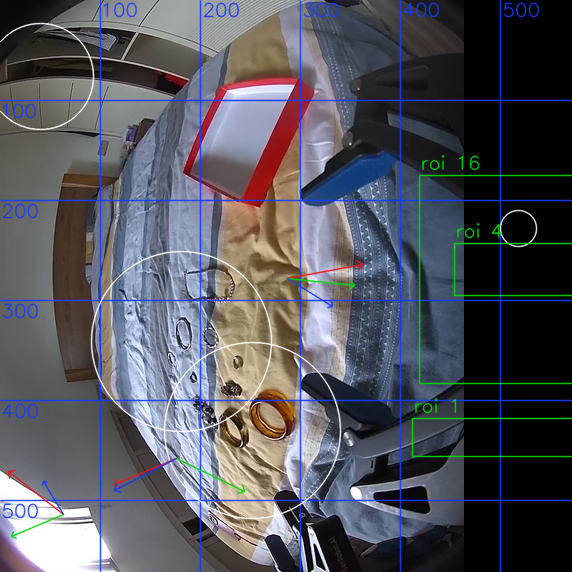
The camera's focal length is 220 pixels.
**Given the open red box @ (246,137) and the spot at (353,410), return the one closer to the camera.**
spot at (353,410)

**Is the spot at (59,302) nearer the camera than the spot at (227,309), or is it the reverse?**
spot at (227,309)

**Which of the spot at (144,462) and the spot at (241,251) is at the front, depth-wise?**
spot at (241,251)

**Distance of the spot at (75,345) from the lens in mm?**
1514

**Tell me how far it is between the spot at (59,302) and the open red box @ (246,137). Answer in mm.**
1946

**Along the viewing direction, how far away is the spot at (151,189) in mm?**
653

